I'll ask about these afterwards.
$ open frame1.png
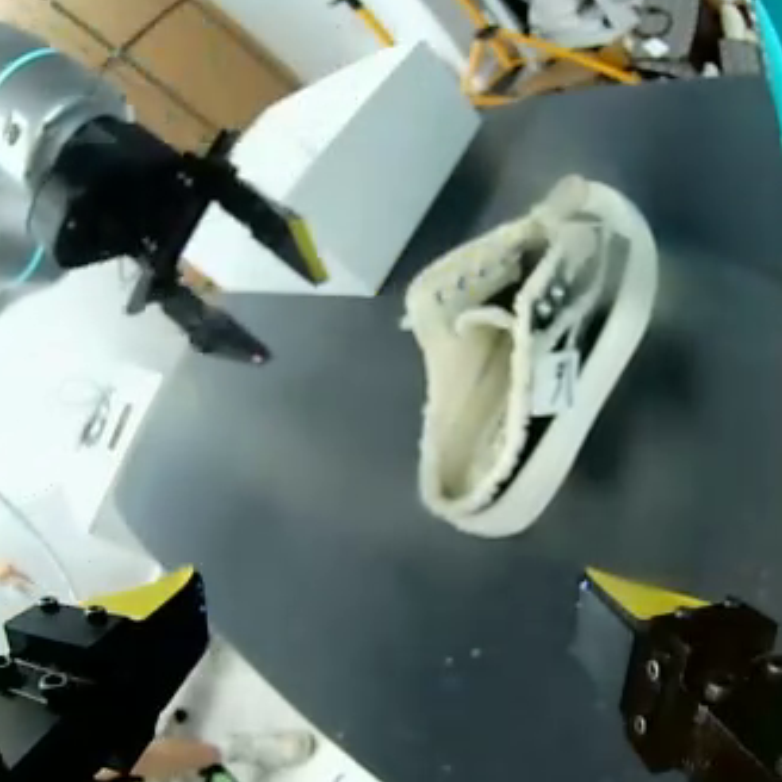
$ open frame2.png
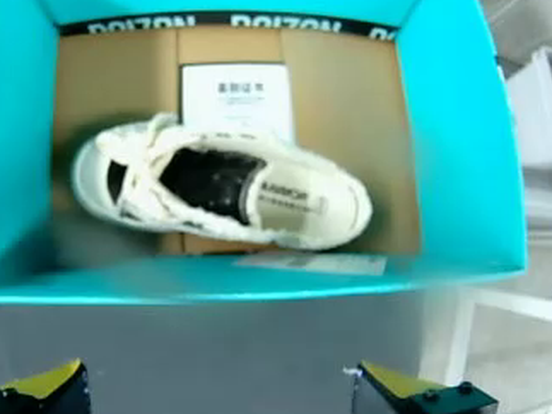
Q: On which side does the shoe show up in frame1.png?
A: Right.
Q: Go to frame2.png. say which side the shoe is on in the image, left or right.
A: Left.
